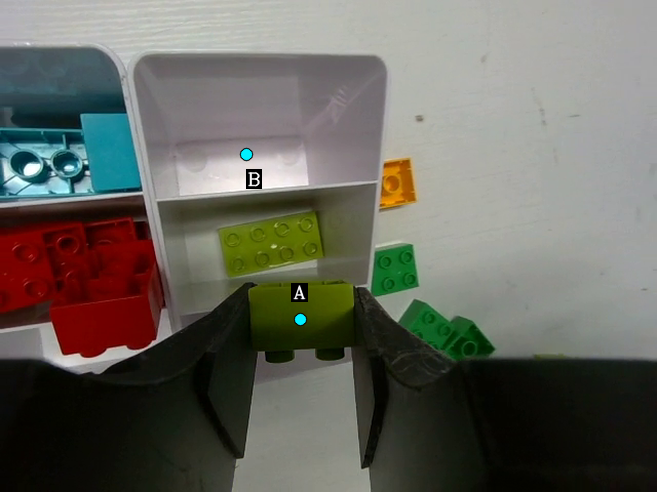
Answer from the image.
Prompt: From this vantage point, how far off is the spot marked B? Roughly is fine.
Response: Approx. 11 inches

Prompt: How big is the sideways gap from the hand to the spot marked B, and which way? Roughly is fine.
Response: 2 inches left

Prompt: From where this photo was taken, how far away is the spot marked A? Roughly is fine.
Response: Approx. 5 inches

